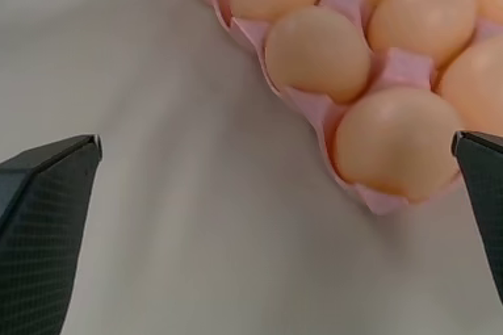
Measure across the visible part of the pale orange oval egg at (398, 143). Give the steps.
Actual size ≈ 3.6 cm
Edges: (383, 192), (415, 90)
Size in pixels = √((415 - 383)² + (192 - 90)²) = 107 px
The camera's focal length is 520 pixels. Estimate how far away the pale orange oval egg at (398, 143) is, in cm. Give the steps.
Distance = focal length · actual size / size in pixels = 520 · 3.6 / 107 = 17.5 cm
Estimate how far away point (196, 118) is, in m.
0.229
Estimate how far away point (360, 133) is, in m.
0.170
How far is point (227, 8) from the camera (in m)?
0.231
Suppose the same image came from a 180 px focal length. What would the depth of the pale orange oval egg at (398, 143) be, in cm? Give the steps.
Distance = focal length · actual size / size in pixels = 180 · 3.6 / 107 = 6.1 cm
